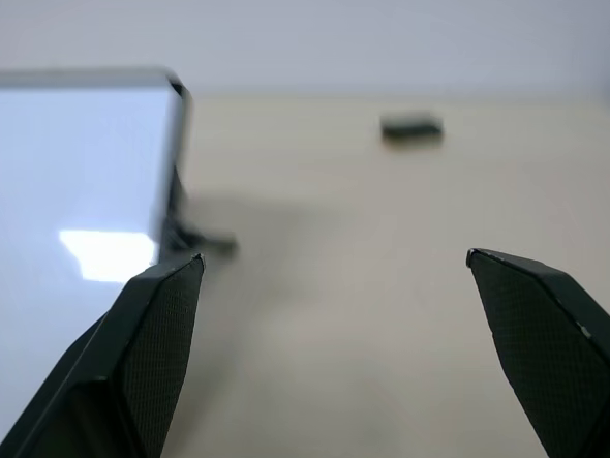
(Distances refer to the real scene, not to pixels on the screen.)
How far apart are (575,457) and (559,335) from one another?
20 millimetres

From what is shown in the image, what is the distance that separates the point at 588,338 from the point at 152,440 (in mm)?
73

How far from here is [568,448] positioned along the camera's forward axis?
0.07 metres

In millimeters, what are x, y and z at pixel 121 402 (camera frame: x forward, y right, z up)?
(59, -27, -26)

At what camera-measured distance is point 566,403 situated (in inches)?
2.73

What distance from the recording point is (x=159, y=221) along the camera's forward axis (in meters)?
0.20

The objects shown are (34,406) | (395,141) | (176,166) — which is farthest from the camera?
(395,141)

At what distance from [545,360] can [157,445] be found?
71 millimetres

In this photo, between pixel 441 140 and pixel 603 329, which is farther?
pixel 441 140

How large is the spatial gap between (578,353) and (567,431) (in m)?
0.01

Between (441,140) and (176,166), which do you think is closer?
(176,166)

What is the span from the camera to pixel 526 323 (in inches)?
3.16

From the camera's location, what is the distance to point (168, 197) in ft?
0.69

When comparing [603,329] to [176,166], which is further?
[176,166]

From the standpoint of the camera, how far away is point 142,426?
0.212 ft

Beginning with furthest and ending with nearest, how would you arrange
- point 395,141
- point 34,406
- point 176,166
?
point 395,141 → point 176,166 → point 34,406

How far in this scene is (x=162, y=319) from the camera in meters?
0.07

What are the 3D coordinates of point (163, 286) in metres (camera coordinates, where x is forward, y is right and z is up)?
(0.075, -0.026, -0.011)

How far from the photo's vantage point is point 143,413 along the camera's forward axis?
0.212 feet

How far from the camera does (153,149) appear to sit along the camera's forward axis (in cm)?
21.7

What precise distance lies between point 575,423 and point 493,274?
34mm

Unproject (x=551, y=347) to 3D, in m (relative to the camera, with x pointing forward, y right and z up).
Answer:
(0.073, 0.044, -0.021)

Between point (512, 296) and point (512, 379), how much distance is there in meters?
0.02
